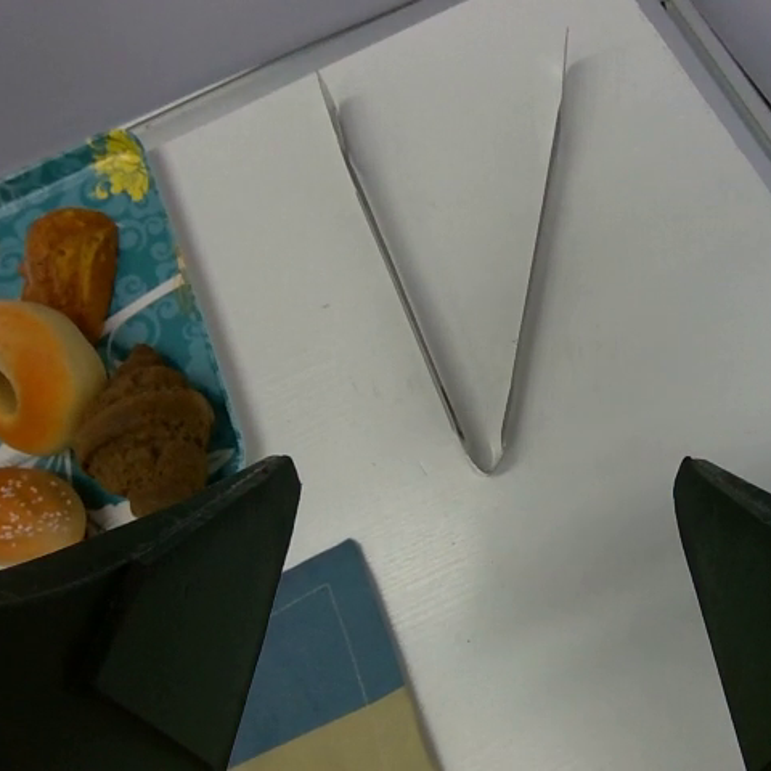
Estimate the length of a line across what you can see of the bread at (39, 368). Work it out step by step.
Actual size ≈ 8.1 cm
Edge pixels: (39, 305), (39, 453)
Size in pixels = 453 − 305 = 148 px
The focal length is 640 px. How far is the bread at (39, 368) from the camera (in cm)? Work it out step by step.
Distance = focal length × actual size ÷ size in pixels = 640 × 8.1 ÷ 148 = 35.0 cm
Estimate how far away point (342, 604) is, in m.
0.34
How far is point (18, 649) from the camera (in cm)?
6.4
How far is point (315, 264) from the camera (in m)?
0.40
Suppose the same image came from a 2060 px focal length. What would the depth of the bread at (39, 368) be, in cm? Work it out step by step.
Distance = focal length × actual size ÷ size in pixels = 2060 × 8.1 ÷ 148 = 112.7 cm
